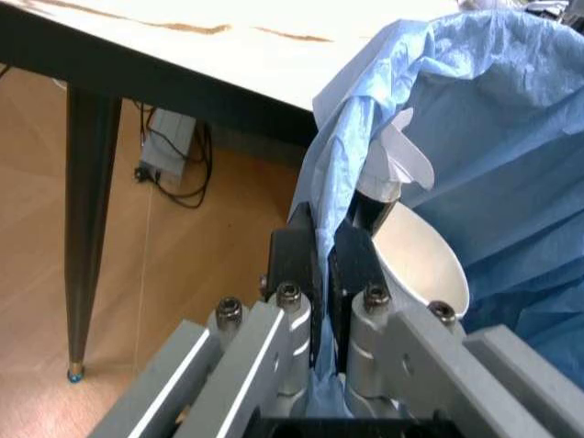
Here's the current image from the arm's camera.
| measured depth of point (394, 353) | 8.4 centimeters |
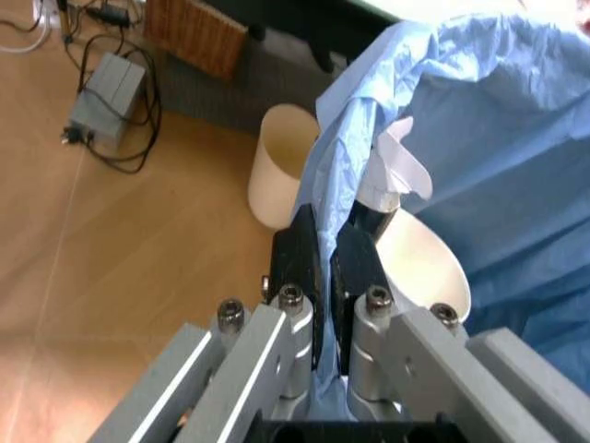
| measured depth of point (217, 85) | 108.2 centimeters |
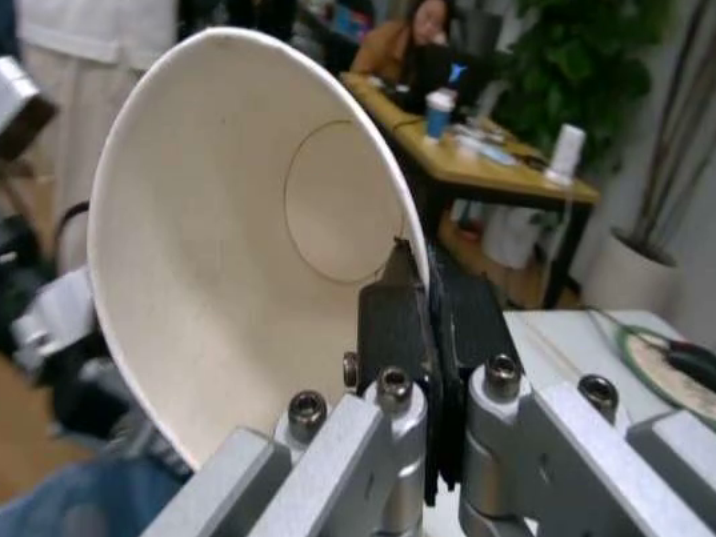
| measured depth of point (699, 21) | 196.2 centimeters |
